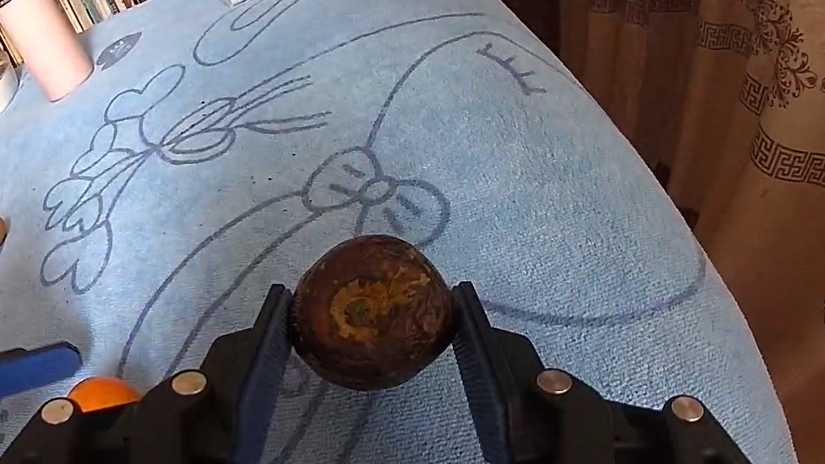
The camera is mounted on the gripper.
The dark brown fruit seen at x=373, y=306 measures 3.9 centimeters across.
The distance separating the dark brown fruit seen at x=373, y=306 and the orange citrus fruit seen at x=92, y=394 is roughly 11.1 centimeters.
